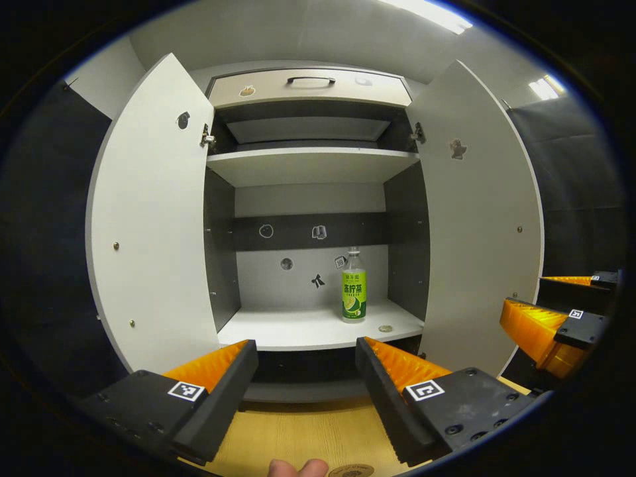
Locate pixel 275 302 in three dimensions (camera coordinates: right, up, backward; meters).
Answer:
(-0.136, -0.234, -0.644)

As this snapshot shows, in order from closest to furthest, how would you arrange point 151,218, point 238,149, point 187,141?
point 151,218
point 187,141
point 238,149

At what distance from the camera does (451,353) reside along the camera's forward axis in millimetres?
296

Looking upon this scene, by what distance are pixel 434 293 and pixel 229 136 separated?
2.363 ft

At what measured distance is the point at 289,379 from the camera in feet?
1.57

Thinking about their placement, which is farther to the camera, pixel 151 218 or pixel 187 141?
pixel 187 141

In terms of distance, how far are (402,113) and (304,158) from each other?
0.32 m

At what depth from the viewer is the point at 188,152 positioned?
0.963 ft

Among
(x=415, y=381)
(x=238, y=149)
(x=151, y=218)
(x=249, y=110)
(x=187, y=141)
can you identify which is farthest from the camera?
(x=238, y=149)

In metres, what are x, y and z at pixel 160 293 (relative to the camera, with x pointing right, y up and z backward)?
(-0.206, -0.082, -0.213)

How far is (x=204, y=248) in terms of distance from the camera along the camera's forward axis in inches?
15.58

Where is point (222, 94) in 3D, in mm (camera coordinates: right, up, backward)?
(-228, 408, -367)

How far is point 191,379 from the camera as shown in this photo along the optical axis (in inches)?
2.94

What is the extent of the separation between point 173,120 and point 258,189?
434 millimetres

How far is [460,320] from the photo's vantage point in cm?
29.6

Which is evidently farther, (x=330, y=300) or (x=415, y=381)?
(x=330, y=300)

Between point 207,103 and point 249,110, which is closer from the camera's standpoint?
point 207,103

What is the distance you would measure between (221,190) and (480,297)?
2.108ft

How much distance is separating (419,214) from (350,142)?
0.40m

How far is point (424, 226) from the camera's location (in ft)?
1.49

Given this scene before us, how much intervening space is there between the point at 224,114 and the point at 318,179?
0.35m

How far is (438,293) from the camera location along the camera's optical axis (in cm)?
38.1

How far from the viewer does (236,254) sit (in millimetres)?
636
